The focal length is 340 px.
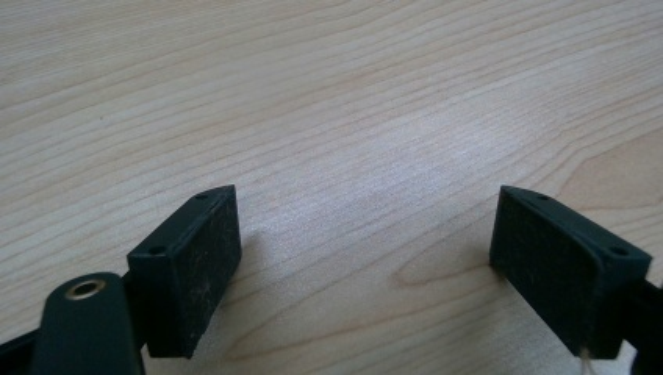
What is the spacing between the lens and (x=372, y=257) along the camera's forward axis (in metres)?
0.106

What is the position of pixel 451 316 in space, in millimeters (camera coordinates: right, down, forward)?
(35, 37, 97)

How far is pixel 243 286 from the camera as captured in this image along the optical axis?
101 mm

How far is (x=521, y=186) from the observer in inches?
4.62

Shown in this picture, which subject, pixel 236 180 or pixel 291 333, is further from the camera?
pixel 236 180

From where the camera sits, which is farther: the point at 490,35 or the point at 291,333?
the point at 490,35

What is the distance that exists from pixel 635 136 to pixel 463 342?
105 millimetres

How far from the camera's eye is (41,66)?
0.470ft

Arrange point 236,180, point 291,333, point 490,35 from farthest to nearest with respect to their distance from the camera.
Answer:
point 490,35, point 236,180, point 291,333

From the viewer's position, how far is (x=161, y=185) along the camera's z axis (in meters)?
0.117

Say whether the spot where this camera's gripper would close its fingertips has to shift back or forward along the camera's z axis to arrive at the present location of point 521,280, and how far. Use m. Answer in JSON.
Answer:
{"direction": "back", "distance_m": 0.032}

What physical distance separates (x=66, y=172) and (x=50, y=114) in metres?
0.030

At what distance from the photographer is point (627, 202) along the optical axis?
4.50 inches

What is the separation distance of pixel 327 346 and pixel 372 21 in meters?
0.139

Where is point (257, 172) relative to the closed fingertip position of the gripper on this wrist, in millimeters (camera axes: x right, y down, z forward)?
(-36, -12, 7)

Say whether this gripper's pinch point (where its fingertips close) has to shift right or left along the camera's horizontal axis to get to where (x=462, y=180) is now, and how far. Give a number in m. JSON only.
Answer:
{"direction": "right", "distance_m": 0.036}

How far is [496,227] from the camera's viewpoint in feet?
0.292

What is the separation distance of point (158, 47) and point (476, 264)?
0.155 m

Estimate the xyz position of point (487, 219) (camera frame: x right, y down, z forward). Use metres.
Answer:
(0.052, 0.011, 0.112)

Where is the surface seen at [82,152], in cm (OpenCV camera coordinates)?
(-9.1, -1.3, 12.3)

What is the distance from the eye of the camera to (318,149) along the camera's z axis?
124mm

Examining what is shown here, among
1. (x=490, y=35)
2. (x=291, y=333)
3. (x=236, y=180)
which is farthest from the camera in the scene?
(x=490, y=35)

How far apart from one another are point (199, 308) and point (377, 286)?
5.2 centimetres

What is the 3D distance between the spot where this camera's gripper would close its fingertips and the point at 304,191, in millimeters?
20

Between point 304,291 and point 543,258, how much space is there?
63 millimetres

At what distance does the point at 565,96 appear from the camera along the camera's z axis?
5.37 inches

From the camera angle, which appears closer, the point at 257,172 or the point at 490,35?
the point at 257,172
